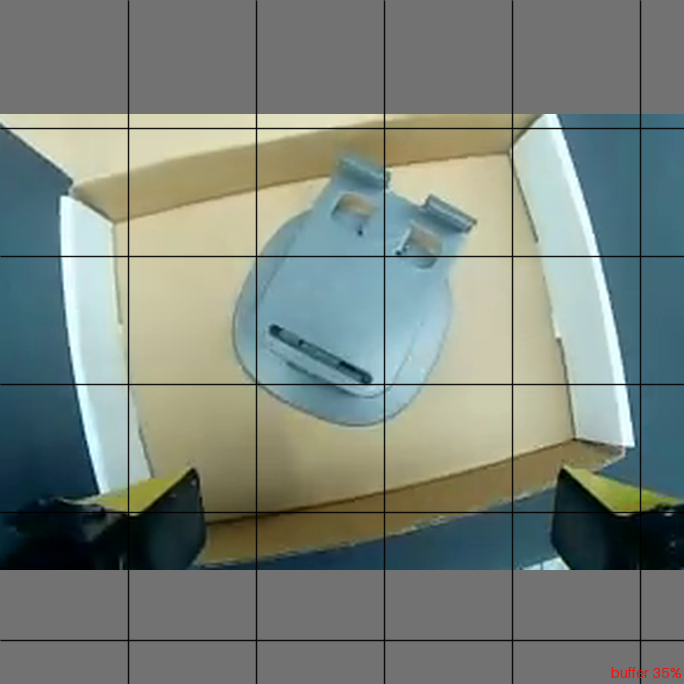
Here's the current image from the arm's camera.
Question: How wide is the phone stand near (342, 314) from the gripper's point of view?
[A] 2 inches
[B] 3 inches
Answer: B

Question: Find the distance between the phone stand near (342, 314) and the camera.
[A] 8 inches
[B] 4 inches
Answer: A

